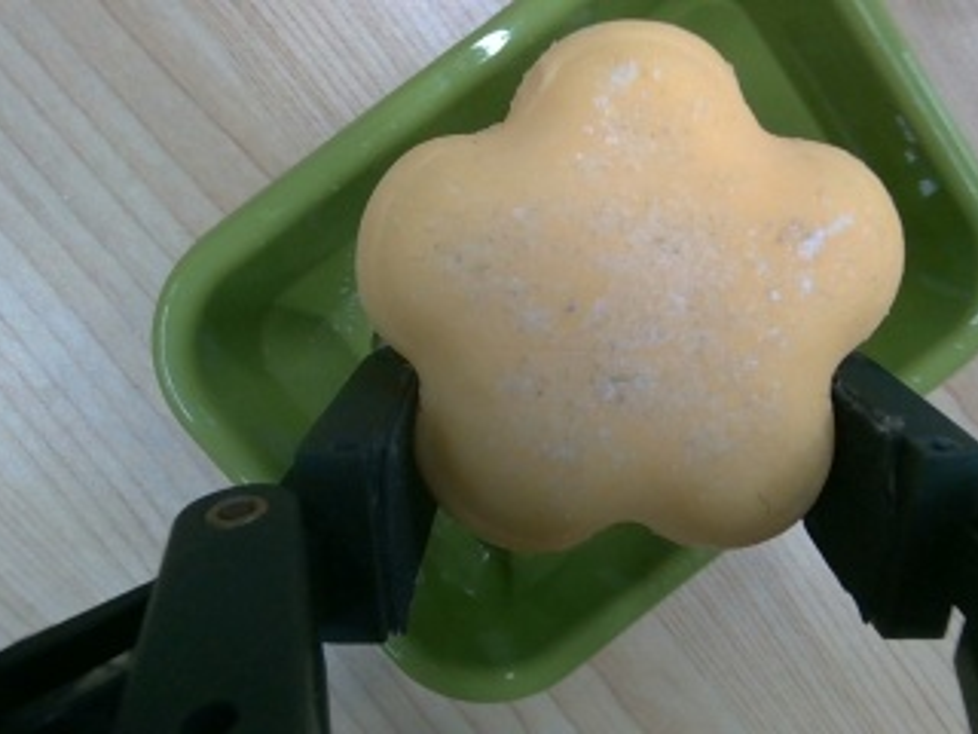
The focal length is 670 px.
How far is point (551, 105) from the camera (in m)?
0.069
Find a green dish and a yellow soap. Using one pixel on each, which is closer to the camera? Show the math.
Green dish: pixel (261, 325), depth ≈ 11.6 cm
Yellow soap: pixel (631, 258), depth ≈ 6.9 cm
Comparison: 6.9 < 11.6
Closer to the camera: yellow soap
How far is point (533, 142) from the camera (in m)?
0.069
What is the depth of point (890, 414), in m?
0.077
